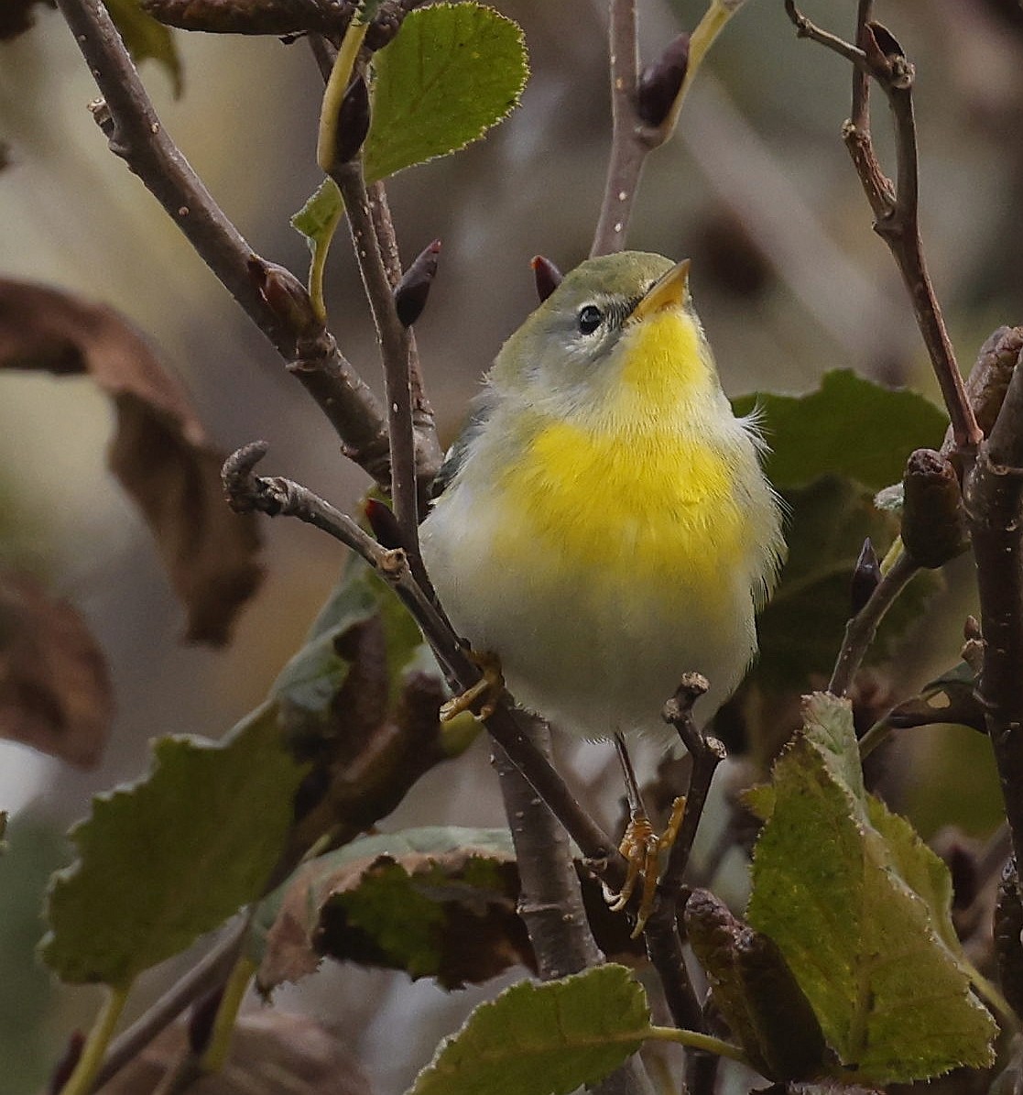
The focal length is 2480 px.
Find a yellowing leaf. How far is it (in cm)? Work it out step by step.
Location: (862, 914)
Endpoints: (807, 704), (925, 1076)
Size in the image = √((925 - 807)² + (1076 - 704)²) = 390 px
Real size ≈ 4.3 cm
Depth = focal length × real size / size in the image = 2480 × 4.3 / 390 = 27.3 cm
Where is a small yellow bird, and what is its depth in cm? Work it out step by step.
Location: (608, 509)
Endpoints: (605, 735), (612, 256)
Size in the image = √((612 - 605)² + (735 - 256)²) = 479 px
Real size ≈ 7.3 cm
Depth = focal length × real size / size in the image = 2480 × 7.3 / 479 = 37.8 cm
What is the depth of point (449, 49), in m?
0.28
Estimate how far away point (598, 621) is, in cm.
36.2
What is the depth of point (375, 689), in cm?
35.4
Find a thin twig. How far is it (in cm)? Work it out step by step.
Location: (437, 639)
Endpoints: (249, 444), (624, 878)
Size in the image = √((624 - 249)² + (878 - 444)²) = 574 px
Real size ≈ 6.5 cm
Depth = focal length × real size / size in the image = 2480 × 6.5 / 574 = 28.1 cm
